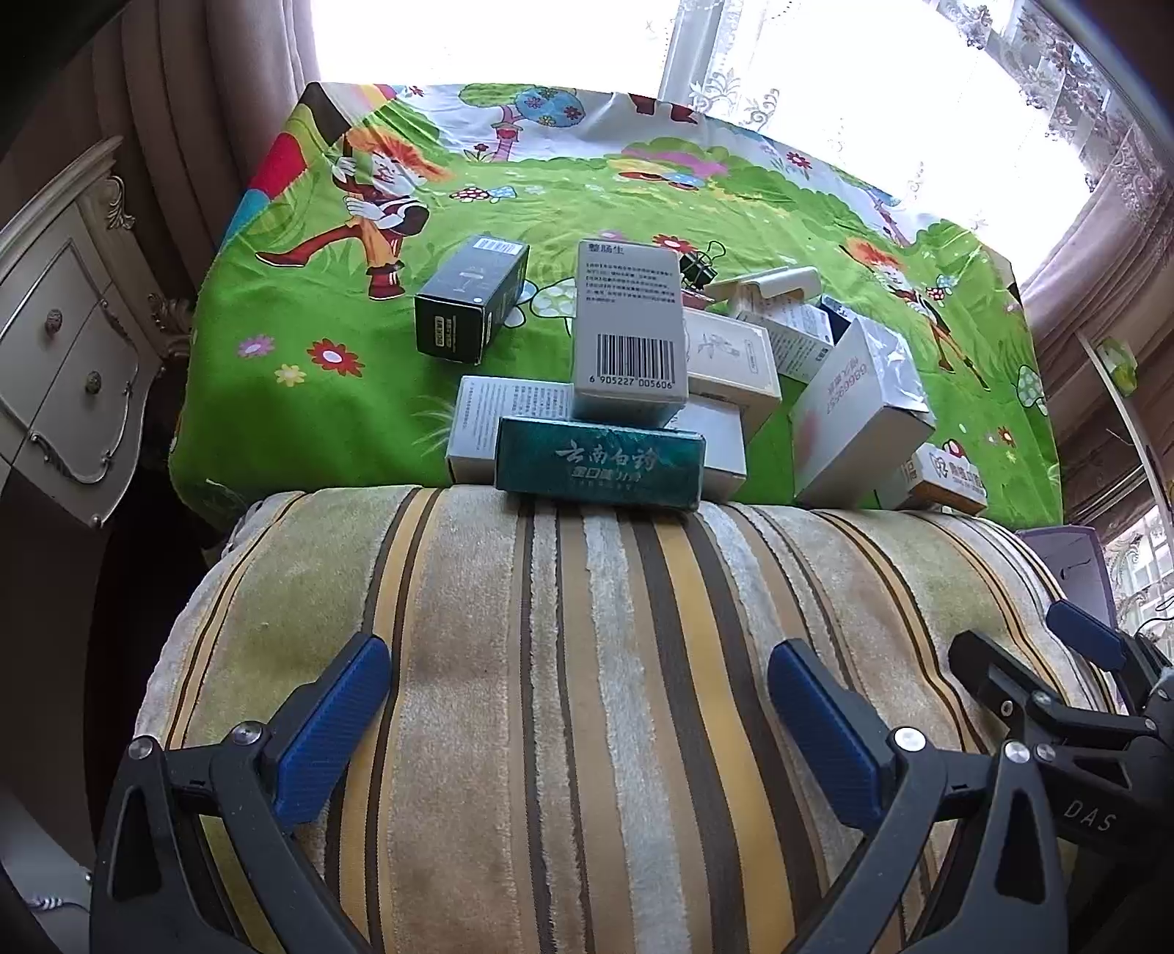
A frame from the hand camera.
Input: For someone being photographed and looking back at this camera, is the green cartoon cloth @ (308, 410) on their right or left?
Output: Right
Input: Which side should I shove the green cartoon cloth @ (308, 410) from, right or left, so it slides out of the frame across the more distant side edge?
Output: Left
